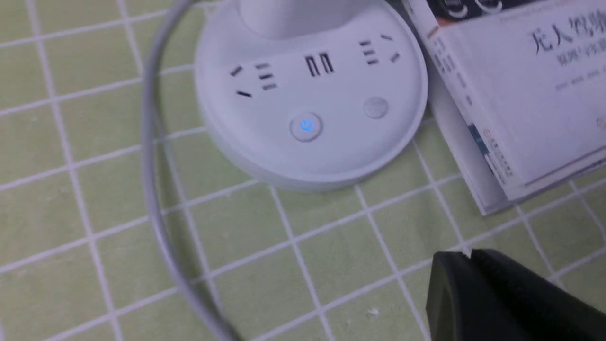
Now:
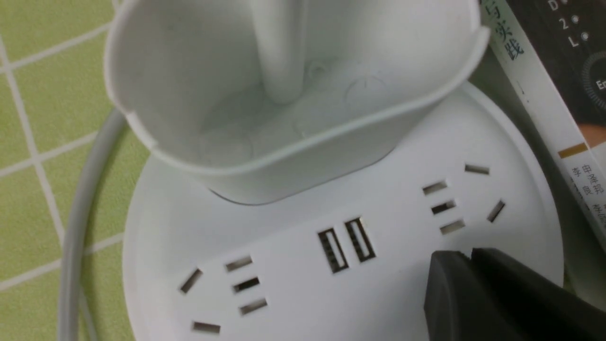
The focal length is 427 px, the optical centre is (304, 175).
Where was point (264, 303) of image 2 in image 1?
[275, 86]
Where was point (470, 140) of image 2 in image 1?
[383, 24]
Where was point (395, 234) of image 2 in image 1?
[344, 62]
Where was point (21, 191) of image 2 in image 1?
[114, 37]
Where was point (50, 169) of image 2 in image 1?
[135, 27]
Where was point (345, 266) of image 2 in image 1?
[318, 74]
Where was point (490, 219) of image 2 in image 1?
[391, 60]
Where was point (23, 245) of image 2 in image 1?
[115, 67]
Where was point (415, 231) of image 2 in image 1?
[354, 61]
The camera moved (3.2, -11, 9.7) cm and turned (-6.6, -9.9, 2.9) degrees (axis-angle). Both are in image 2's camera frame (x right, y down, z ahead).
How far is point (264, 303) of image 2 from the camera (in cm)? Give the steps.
Same point in image 1: (275, 86)
Lens distortion: small
Without the rotation = (275, 86) rotated by (6.6, 9.9, -2.9) degrees = (343, 33)
Parallax in y = 33 - 303 = -270 px
Pixels from centre = 33 - 175 = -142 px
Depth = (focal length · move down - pixels from centre · move ahead) / parallax = (427 · (-11) - (-142) · 9.7) / (-270) = (-4697 - (-1377.4)) / (-270) = -3319.6 / (-270) = 12.3 cm
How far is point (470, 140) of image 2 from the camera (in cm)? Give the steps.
Same point in image 1: (383, 24)
Lens distortion: small
Without the rotation = (383, 24) rotated by (6.6, 9.9, -2.9) degrees = (459, -49)
Parallax in y = -49 - 140 = -189 px
Pixels from centre = -49 - 175 = -224 px
Depth = (focal length · move down - pixels from centre · move ahead) / parallax = (427 · (-11) - (-224) · 9.7) / (-189) = (-4697 - (-2172.8)) / (-189) = -2524.2 / (-189) = 13.4 cm
